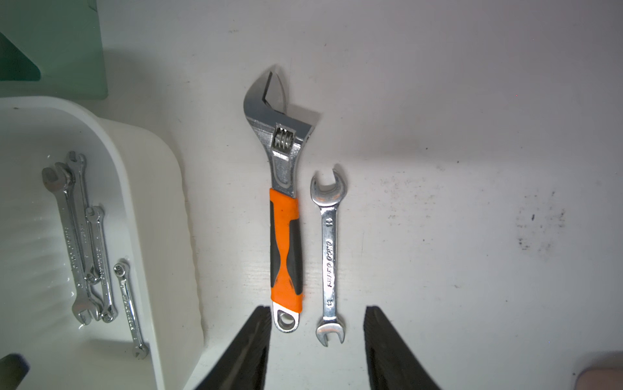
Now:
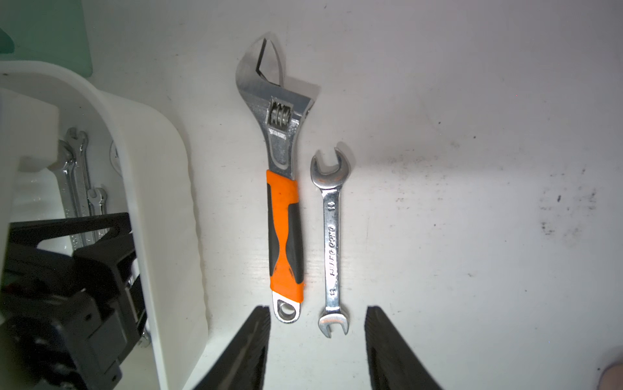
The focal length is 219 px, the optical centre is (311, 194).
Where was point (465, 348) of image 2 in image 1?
[453, 355]
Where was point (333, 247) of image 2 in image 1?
[330, 260]
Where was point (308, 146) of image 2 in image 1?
[309, 167]
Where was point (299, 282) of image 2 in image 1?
[298, 293]
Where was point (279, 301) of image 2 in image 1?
[279, 311]
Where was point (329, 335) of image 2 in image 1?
[326, 344]
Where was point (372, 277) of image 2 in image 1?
[367, 288]
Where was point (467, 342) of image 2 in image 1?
[455, 349]
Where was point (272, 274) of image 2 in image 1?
[273, 285]
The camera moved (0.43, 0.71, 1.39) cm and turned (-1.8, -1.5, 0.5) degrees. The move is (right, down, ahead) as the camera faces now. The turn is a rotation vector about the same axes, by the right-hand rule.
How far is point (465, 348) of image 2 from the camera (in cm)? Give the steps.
Match in image 1: (453, 355)
Lens distortion: small, but non-square pixels can throw off triangulation
Depth: about 18.2 cm
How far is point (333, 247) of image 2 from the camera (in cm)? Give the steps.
Match in image 1: (330, 260)
Lens distortion: small
Without the rotation = (330, 260) rotated by (1.8, 1.5, -0.5) degrees = (336, 253)
Parallax in y = 253 - 247 = 6 px, too small to triangulate
Depth: about 17.6 cm
